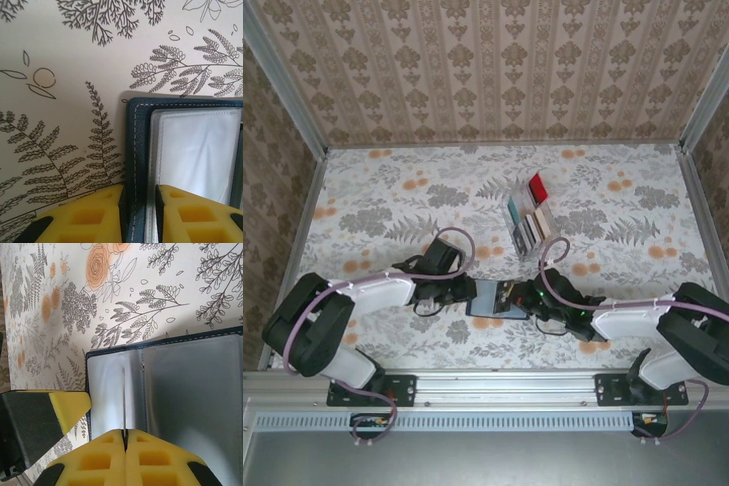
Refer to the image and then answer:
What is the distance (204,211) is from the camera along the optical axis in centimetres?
6.7

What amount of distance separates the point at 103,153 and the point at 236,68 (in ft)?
0.309

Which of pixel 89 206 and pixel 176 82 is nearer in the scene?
pixel 89 206

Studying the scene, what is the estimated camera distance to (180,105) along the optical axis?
0.319ft

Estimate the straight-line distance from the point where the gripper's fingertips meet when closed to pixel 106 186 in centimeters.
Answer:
1.7

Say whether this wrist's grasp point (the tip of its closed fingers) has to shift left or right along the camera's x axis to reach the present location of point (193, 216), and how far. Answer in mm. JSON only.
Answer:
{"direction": "right", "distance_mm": 16}

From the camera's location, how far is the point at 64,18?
0.073 m

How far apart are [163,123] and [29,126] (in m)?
0.055

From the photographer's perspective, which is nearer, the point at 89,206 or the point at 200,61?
the point at 89,206

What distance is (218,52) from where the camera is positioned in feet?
0.349

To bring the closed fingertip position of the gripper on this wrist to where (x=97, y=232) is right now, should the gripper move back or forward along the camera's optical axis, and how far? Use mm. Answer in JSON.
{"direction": "back", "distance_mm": 36}

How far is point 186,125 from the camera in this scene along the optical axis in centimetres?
9.7

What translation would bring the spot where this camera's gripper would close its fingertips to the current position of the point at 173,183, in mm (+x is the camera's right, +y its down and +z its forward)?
(17, -3, 5)

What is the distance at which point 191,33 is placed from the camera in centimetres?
9.7

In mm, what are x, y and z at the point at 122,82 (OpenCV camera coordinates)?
(0, -17, 87)

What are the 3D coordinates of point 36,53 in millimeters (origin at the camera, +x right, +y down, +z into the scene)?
(-30, -24, 72)

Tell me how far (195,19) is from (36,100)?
84 mm

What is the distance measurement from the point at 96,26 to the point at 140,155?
5.7 cm

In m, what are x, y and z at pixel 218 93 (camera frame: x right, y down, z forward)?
(0.057, -0.016, 0.112)

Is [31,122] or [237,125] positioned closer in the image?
[31,122]

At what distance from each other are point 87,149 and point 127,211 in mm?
35

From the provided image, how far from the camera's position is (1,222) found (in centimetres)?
7.8

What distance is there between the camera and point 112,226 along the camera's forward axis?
0.217 ft

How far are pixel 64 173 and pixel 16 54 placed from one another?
0.048 metres

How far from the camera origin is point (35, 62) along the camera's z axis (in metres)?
0.072
